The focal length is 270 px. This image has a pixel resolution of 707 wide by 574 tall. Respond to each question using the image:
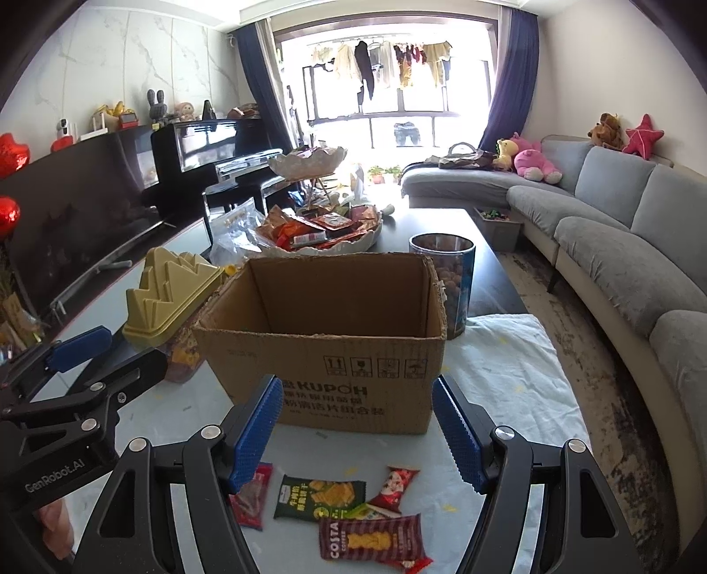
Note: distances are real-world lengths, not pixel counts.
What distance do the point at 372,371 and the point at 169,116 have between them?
221.8 centimetres

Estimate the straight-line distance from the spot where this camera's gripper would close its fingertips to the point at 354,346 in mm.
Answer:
73

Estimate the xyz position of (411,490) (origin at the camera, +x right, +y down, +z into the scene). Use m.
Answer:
(0.053, 0.187, 0.223)

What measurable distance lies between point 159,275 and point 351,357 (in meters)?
0.342

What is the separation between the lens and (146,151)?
1234 millimetres

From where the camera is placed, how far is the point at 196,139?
4.727 feet

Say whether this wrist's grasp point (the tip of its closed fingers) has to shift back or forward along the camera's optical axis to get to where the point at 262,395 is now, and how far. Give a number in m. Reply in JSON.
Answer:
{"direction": "back", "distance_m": 0.033}

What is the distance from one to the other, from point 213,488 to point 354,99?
4.417 m

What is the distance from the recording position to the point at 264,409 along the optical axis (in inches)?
3.67

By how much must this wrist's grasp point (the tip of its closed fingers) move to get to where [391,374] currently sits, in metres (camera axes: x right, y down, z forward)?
(0.026, 0.020, 0.085)

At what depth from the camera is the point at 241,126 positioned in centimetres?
199.4

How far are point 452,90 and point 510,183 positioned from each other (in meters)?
2.345

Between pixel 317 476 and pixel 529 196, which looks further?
pixel 529 196

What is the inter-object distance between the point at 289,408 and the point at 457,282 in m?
0.265

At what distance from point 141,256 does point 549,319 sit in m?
2.017

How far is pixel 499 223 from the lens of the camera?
144.0cm

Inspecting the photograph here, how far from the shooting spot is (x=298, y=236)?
0.532 meters

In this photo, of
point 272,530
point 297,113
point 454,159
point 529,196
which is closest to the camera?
point 272,530

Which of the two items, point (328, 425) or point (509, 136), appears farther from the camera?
point (509, 136)

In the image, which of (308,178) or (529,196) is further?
(529,196)

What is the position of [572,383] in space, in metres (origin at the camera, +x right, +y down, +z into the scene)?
(0.740, 0.276, 0.694)

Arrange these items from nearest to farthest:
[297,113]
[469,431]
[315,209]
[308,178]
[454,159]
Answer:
[469,431] < [308,178] < [315,209] < [454,159] < [297,113]

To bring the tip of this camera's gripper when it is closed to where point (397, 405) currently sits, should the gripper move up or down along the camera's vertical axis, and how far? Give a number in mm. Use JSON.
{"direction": "down", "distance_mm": 59}

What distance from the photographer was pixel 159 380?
0.112 metres

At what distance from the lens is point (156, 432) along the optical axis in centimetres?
27.8

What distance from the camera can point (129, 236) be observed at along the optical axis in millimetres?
1205

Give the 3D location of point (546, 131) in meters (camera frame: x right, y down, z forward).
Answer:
(1.892, -1.729, 1.817)
